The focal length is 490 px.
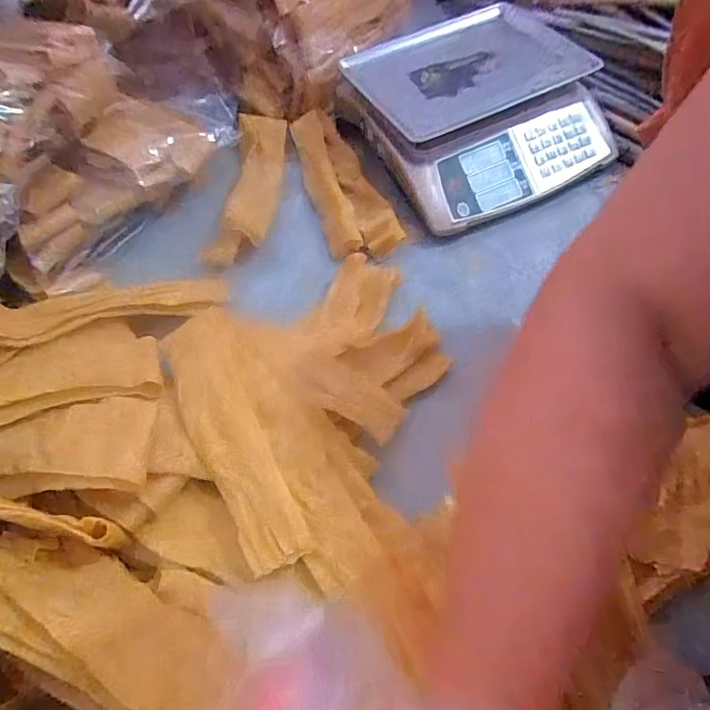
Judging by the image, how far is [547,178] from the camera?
30.45 inches

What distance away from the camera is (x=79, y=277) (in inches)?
26.77

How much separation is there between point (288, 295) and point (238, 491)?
0.32 meters

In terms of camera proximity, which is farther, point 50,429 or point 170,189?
point 170,189

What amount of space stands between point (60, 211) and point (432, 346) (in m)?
0.53

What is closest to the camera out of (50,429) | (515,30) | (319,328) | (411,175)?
(50,429)

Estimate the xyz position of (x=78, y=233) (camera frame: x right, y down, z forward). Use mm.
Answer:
(-386, -168, 676)

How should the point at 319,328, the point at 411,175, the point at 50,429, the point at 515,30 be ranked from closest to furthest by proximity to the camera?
the point at 50,429 → the point at 319,328 → the point at 411,175 → the point at 515,30

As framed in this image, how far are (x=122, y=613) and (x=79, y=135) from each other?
2.069ft

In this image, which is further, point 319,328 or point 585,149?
point 585,149

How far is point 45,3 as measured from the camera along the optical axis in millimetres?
752

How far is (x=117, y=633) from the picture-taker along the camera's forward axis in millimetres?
385

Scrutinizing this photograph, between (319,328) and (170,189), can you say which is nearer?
(319,328)

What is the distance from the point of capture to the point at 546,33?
2.861 feet

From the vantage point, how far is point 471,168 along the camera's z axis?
0.74 m

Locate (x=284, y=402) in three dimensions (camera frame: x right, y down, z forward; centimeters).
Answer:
(-7.9, 5.4, 53.4)

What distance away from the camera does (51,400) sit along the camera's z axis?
51.7cm

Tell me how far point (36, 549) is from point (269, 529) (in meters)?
0.23

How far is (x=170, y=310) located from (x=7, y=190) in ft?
0.81

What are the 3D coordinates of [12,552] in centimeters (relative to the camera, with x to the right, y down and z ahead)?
(-32.9, 18.9, 44.2)

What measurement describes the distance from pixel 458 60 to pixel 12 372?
0.79 meters

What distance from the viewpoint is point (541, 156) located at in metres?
0.77

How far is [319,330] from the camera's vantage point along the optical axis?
24.14 inches
